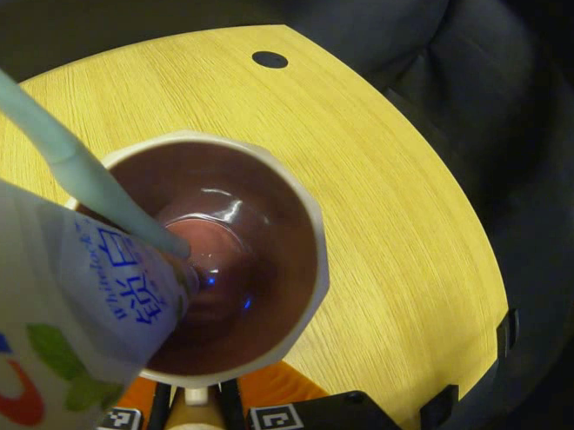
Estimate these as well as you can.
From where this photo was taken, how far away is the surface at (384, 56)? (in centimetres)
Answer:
Around 39.5 cm
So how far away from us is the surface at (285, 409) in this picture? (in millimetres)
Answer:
Around 69 mm
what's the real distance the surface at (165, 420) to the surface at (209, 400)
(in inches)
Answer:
Around 0.7 in
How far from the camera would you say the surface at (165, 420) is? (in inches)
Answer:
Around 2.3 in
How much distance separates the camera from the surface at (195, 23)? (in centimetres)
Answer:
Around 31.3 cm
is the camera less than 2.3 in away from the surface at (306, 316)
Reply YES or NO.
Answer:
NO
